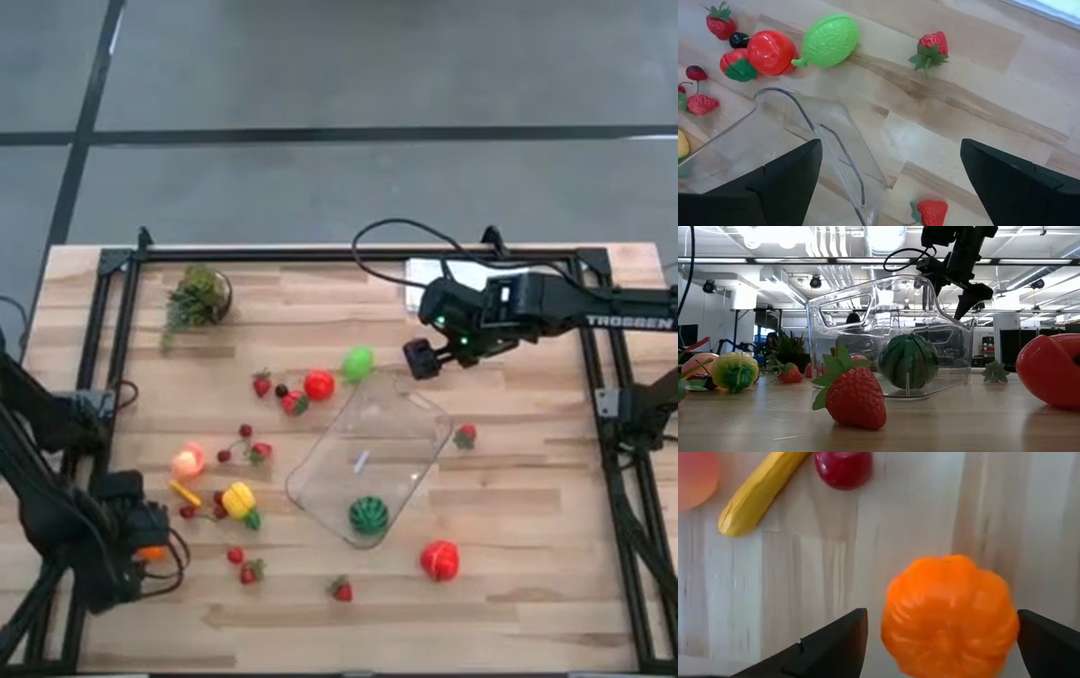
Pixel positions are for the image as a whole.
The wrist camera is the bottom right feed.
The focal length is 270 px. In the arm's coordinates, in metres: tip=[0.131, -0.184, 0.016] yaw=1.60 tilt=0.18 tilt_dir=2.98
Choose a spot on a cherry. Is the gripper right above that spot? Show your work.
Cherry: pixel (841, 458)
Going straight down, the gripper lands at: (943, 620)
Gap right in the picture ≈ -0.037 m
Gap up in the picture ≈ 0.061 m
Picture right, in the arm's axes = (cos(yaw), sin(yaw)) = (cos(1.60), sin(1.60)) = (-0.029, 1.000)
Picture up, in the arm's axes = (-sin(yaw), cos(yaw)) = (-1.000, -0.029)
Move = gap right × picture right + gap up × picture up = -0.037 × (-0.029, 1.000) + 0.061 × (-1.000, -0.029) = (-0.060, -0.039) m
Target = tip + move = (0.131, -0.184) + (-0.060, -0.039) = (0.071, -0.223) m
Length of the move = √((-0.060)² + (-0.039)²) = 0.072 m
Lined up (within 0.02 m)? 0.072 ≥ 0.02, so no
